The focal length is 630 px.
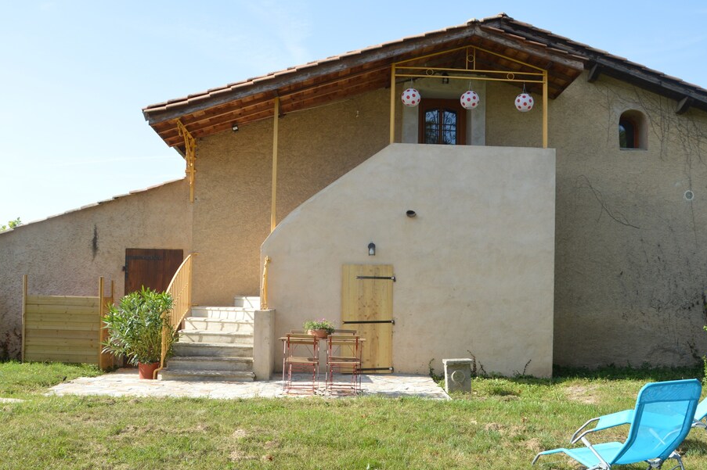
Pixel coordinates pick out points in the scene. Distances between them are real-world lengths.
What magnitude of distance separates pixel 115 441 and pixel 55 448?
1.68 feet

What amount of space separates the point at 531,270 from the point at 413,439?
573 cm

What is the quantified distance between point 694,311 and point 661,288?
879 mm

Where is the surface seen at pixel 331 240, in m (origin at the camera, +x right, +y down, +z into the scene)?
(-0.38, 0.10, 11.03)

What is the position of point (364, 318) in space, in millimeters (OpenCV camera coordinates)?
(196, 1467, 11006)

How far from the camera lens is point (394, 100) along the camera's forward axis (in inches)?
488

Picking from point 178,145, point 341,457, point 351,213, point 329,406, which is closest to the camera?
point 341,457

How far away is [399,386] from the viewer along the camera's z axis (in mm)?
9615

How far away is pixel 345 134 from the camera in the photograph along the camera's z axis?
43.0ft

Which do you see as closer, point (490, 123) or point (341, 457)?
point (341, 457)

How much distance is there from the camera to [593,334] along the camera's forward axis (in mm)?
12874

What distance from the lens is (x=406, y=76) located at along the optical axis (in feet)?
37.5

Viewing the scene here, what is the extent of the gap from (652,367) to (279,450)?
385 inches

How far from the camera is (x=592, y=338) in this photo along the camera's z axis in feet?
42.2

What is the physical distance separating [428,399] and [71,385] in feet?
16.9

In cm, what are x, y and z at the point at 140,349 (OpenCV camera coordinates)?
(-341, 185, 1025)

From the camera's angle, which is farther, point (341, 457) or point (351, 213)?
point (351, 213)

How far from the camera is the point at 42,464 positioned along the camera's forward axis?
17.1 ft

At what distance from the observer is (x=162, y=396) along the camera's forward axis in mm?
8362

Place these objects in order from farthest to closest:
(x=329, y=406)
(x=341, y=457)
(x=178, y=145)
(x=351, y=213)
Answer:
(x=178, y=145), (x=351, y=213), (x=329, y=406), (x=341, y=457)

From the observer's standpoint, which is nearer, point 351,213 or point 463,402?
point 463,402

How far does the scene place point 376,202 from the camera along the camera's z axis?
1114cm

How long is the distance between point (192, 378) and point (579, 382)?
20.9ft
